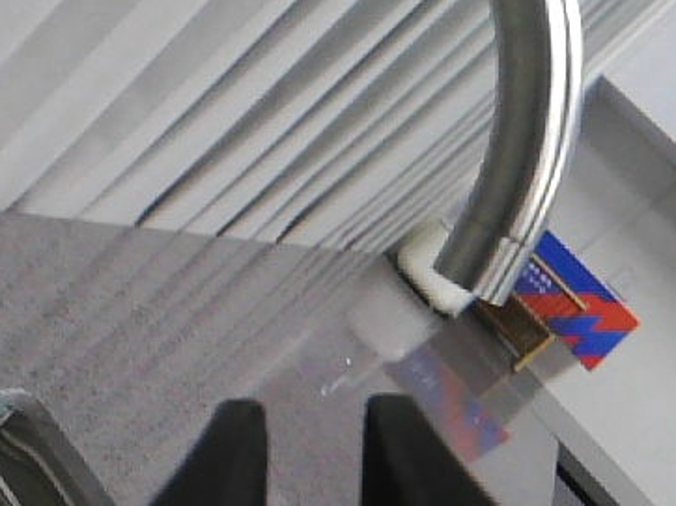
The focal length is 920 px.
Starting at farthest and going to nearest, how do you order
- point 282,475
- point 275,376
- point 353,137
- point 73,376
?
1. point 353,137
2. point 275,376
3. point 282,475
4. point 73,376

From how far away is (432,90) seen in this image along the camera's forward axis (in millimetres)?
1338

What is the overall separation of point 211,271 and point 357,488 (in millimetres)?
327

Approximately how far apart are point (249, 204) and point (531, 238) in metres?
0.970

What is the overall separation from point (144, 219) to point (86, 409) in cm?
38.6

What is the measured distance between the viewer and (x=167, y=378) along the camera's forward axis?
0.819m

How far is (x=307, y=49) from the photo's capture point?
0.886 meters

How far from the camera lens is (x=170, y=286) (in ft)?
3.245

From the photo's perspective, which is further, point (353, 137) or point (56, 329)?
point (353, 137)

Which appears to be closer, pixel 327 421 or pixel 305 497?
pixel 305 497

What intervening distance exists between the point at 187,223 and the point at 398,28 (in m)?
0.348

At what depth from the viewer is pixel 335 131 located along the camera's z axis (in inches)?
46.53

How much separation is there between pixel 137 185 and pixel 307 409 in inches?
12.17

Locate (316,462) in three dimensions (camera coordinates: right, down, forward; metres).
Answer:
(-0.022, 0.211, 0.934)

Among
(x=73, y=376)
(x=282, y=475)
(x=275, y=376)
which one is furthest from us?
(x=275, y=376)

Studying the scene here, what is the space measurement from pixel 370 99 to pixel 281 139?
0.165m

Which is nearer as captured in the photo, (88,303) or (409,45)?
(88,303)

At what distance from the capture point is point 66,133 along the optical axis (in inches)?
31.35

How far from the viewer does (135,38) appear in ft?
2.451

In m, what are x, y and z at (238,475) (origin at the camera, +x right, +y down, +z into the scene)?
(-0.010, 0.023, 0.094)

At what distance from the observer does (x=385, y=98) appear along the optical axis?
47.32 inches

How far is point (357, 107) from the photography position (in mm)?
1161

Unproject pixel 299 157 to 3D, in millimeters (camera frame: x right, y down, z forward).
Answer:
(-50, -122, 1180)
